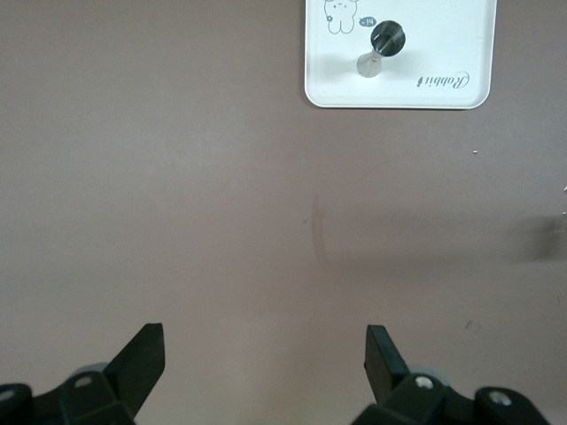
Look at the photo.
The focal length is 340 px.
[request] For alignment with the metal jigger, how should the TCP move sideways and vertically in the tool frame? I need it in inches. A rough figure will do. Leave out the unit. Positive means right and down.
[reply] (+6, -11)
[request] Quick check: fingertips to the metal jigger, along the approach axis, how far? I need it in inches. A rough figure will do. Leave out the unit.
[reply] 12
